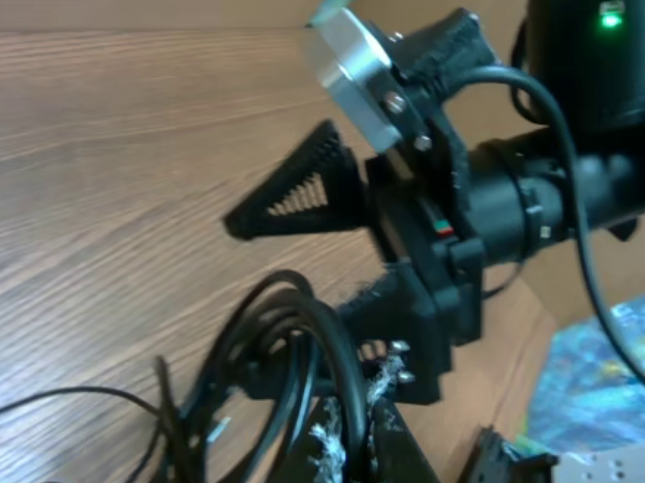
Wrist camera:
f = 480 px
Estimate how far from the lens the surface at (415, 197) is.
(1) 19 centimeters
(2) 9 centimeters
1
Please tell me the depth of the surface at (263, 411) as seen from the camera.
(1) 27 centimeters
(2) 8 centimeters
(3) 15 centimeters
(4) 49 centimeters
4
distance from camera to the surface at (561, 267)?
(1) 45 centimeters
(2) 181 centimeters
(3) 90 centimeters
3
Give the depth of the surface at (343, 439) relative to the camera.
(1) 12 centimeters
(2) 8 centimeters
2
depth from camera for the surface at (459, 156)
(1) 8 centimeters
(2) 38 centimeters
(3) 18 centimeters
3
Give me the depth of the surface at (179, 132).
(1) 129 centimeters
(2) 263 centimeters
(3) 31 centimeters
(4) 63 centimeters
4
